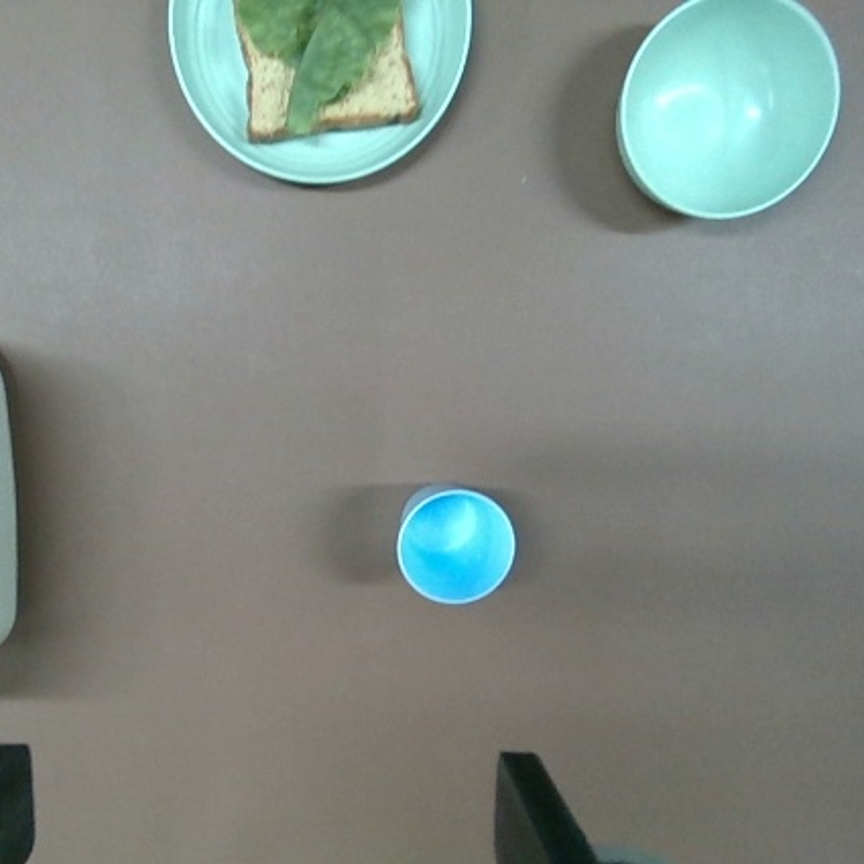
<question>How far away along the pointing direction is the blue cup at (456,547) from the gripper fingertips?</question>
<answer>~43 centimetres</answer>
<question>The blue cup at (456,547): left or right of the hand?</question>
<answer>right</answer>
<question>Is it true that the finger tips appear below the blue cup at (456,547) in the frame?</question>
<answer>yes</answer>
